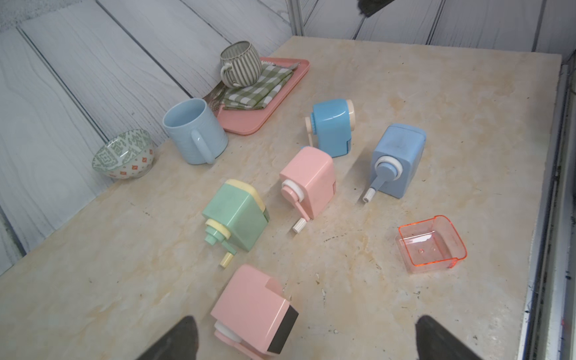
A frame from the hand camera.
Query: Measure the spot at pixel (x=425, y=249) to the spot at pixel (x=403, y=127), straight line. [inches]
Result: About 5.9 inches
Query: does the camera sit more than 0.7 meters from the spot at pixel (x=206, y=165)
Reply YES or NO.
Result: NO
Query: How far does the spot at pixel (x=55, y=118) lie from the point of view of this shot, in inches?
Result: About 16.8 inches
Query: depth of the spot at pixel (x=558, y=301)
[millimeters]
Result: About 207 millimeters
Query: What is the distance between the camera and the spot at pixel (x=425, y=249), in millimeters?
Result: About 267 millimeters
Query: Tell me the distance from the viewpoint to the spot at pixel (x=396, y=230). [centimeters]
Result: About 29.0 centimeters
